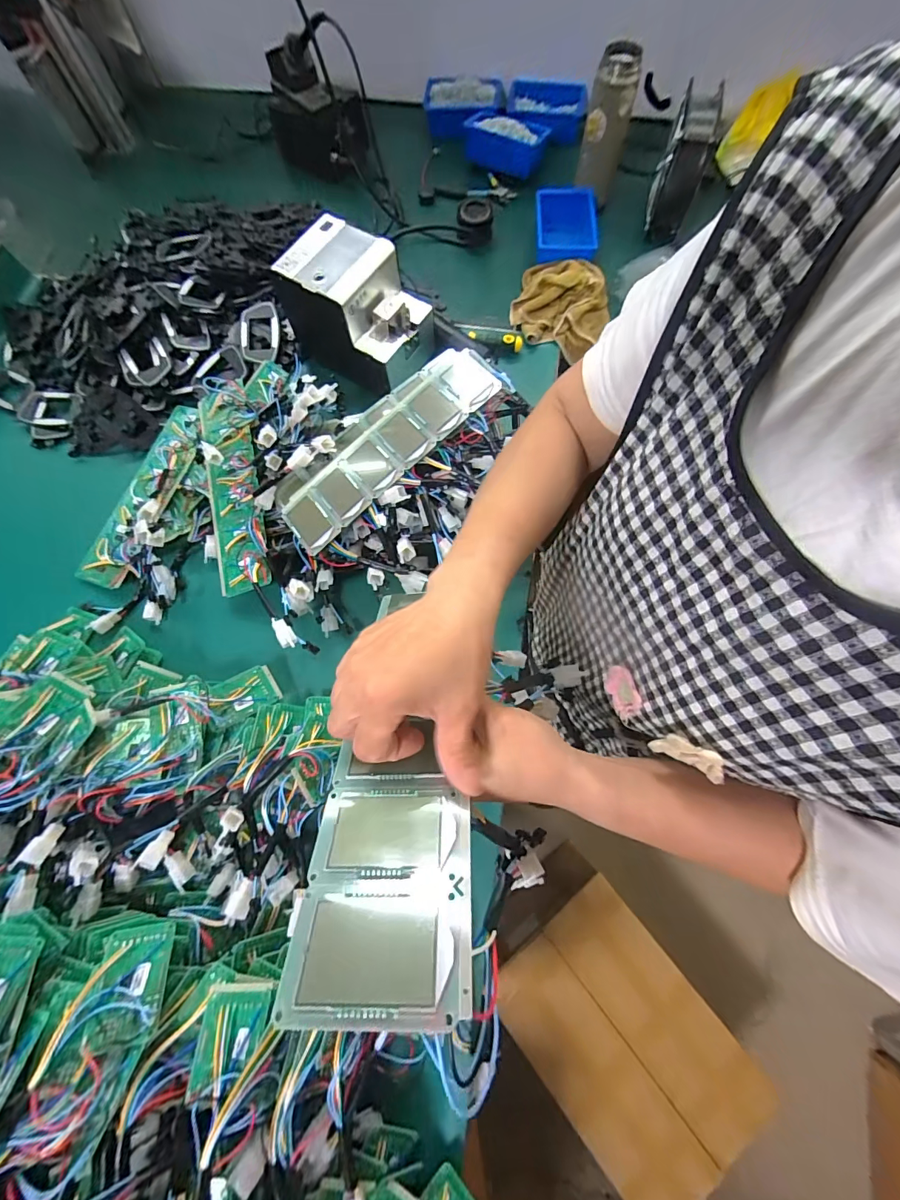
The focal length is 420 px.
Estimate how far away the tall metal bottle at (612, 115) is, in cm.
70.3
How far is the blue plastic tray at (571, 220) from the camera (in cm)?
71.0
